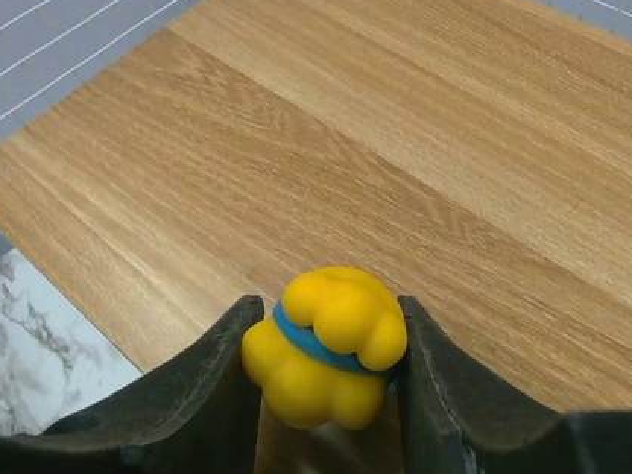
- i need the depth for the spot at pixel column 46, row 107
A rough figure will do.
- 22 cm, roughly.
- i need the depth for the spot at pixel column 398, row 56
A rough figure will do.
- 21 cm, roughly.
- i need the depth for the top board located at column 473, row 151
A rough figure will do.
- 19 cm, roughly.
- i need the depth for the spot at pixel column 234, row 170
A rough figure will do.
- 19 cm, roughly.
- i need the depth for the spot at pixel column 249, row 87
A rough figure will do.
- 21 cm, roughly.
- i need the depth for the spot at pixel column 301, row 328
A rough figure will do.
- 11 cm, roughly.
